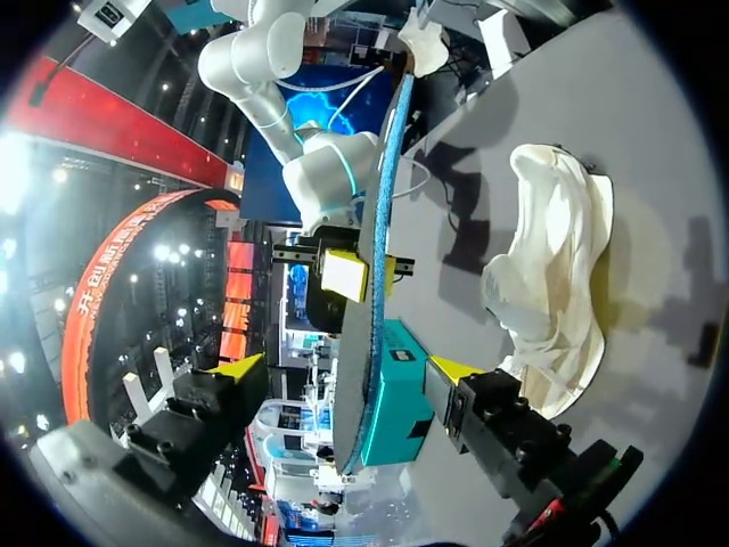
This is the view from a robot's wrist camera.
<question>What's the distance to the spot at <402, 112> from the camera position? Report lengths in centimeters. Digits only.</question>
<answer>10</answer>
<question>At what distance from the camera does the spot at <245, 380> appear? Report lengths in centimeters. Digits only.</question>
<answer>8</answer>
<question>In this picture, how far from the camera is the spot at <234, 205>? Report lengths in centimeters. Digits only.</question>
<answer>594</answer>
